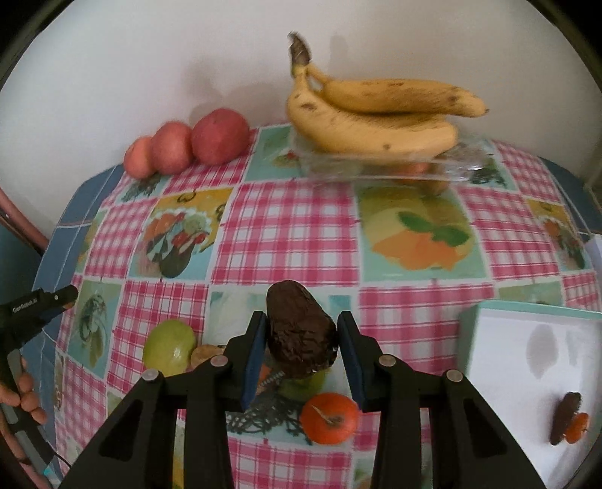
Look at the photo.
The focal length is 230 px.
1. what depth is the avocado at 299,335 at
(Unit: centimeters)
10.1 centimeters
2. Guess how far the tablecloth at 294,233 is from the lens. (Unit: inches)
8.0 inches
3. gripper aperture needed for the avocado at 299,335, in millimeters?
32 millimeters
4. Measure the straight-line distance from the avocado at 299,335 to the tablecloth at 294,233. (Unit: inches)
4.6 inches
